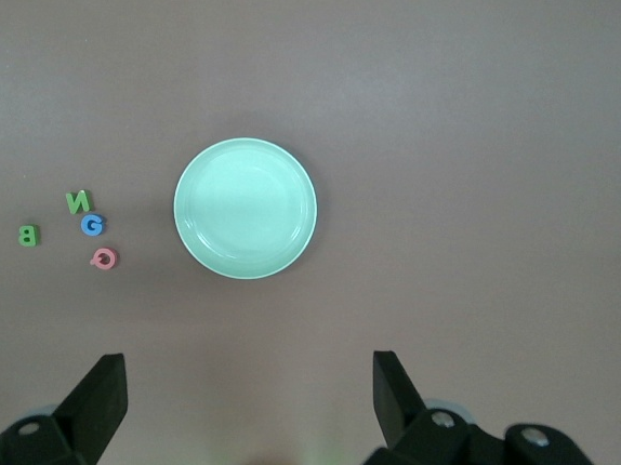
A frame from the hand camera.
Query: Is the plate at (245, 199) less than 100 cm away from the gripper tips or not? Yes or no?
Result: yes
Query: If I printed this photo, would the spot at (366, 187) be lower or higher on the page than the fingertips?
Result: higher
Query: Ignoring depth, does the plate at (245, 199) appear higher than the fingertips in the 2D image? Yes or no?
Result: yes
